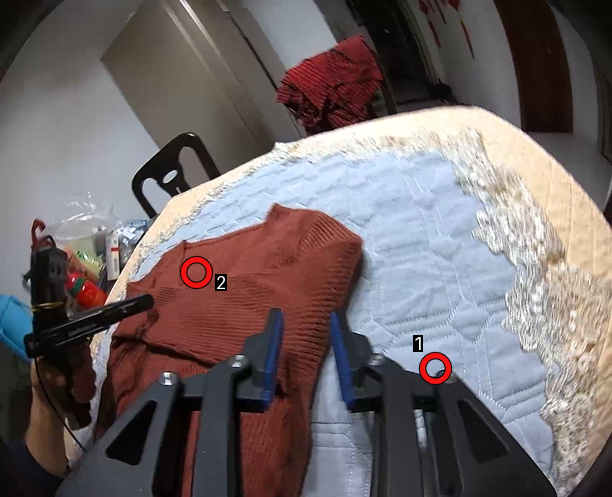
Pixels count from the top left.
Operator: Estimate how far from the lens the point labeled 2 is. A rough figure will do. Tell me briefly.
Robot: From where the picture was taken, the point labeled 2 is about 25 cm away.
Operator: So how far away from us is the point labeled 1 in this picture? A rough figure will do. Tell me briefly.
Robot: Along the camera's viewing axis, the point labeled 1 is 10 cm out.
